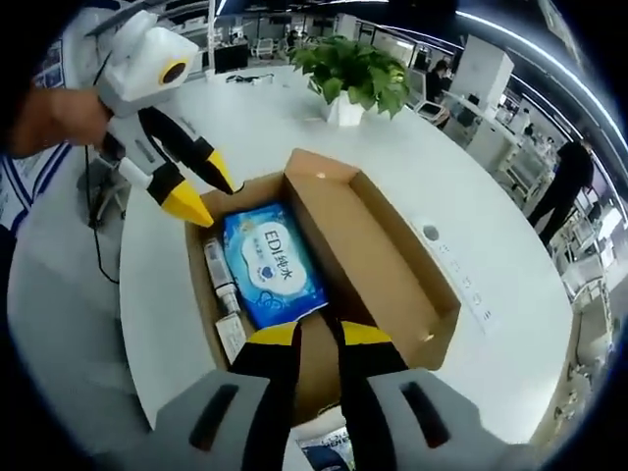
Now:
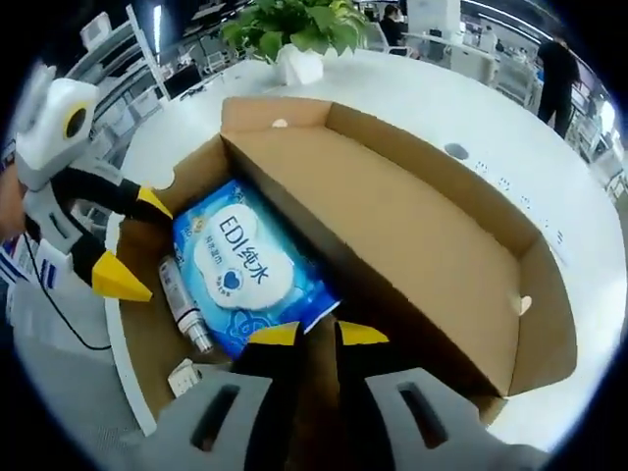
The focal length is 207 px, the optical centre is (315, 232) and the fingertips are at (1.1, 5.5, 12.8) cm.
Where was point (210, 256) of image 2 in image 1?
[255, 252]
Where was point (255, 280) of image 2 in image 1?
[283, 277]
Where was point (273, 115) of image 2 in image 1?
[319, 168]
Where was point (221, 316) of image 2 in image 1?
[253, 291]
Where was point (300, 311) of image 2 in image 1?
[305, 302]
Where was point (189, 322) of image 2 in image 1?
[226, 290]
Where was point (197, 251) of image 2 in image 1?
[245, 246]
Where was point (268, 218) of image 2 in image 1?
[297, 240]
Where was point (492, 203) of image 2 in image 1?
[433, 277]
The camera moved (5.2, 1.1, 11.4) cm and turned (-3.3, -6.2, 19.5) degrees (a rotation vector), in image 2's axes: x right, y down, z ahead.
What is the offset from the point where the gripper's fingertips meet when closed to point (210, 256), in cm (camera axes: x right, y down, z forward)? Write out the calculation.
Same point in image 1: (255, 252)
Lens distortion: too large to triangulate
Depth by eye ~ 16.9 cm
Right of the camera ~ -9.4 cm
Down from the camera ~ 2.2 cm
From the fingertips = (right, down, depth) - fingertips = (-9.4, 2.2, 16.9) - (1.1, 5.5, 12.8) = (-10.5, -3.3, 4.1) cm
Between the fingers? no
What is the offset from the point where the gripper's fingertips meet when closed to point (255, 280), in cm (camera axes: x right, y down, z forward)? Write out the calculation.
Same point in image 1: (283, 277)
Lens distortion: small
Corrected for the turn = (283, 277) rotated by (3.3, 6.2, -19.5) degrees = (320, 269)
Disparity in x = 320 - 255 = 65 px
Pixels from centre = 320 - 315 = 5 px
Depth = (focal length * move right - pixels from centre * move ahead) / disparity = (207 * 5.2 - 5 * 11.4) / 65 = (1076.4 - 57) / 65 = 1019.4 / 65 = 15.7 cm
Right of the camera ~ -4.7 cm
Down from the camera ~ 3.8 cm
From the fingertips = (right, down, depth) - fingertips = (-4.7, 3.8, 15.7) - (1.1, 5.5, 12.8) = (-5.8, -1.7, 2.9) cm
Between the fingers? no
